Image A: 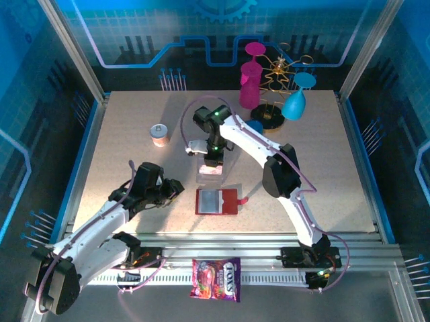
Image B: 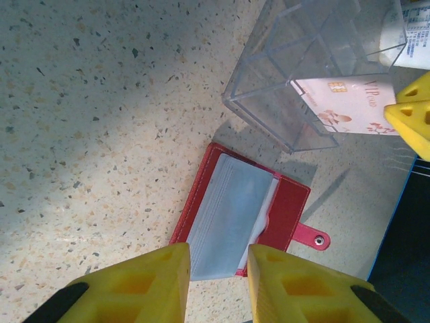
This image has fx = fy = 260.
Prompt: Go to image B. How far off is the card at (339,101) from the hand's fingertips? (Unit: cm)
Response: 13.1 cm

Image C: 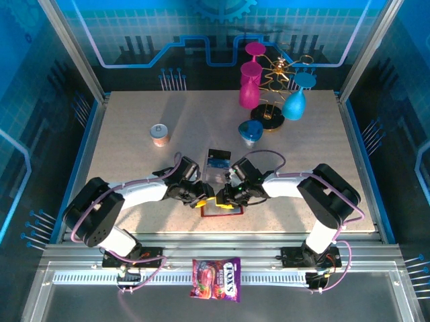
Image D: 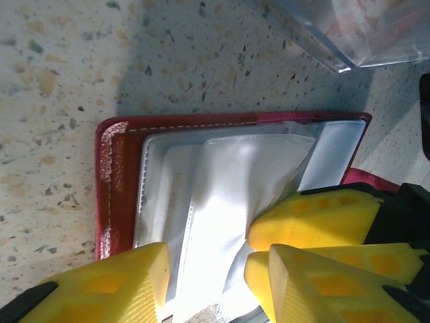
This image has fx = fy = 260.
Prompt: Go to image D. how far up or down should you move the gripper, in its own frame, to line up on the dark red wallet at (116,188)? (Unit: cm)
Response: up by 3.1 cm

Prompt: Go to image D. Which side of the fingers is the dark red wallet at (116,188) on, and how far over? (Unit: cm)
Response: left by 3.0 cm

